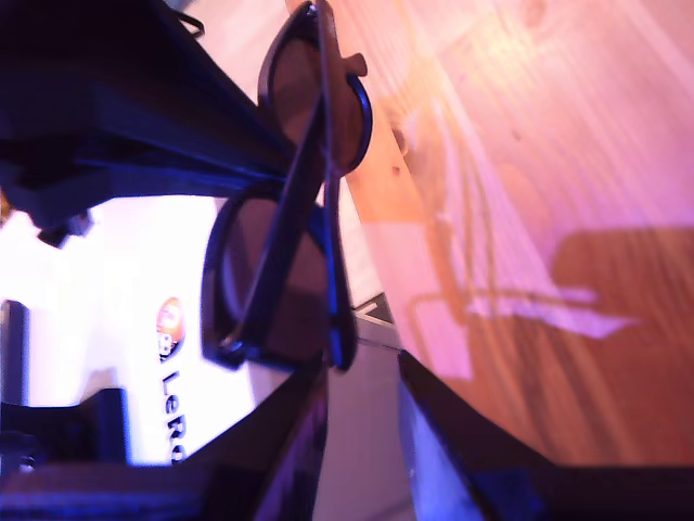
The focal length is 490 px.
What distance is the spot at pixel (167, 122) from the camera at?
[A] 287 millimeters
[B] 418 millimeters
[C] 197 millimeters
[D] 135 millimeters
D
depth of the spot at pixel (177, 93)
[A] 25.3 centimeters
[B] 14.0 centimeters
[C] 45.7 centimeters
B
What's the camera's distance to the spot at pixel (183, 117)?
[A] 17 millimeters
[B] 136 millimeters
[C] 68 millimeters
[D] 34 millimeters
B
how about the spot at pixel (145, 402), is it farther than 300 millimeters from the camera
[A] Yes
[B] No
A
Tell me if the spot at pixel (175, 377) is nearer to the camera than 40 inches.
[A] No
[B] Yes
B
